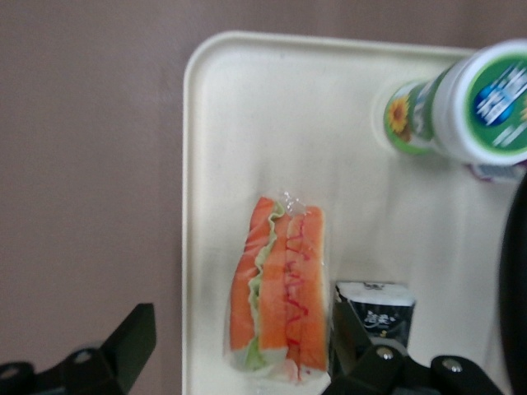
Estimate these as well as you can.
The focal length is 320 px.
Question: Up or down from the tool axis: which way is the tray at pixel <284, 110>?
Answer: up

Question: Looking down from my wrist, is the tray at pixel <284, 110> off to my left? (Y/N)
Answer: N

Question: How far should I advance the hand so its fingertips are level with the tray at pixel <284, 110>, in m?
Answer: 0.078

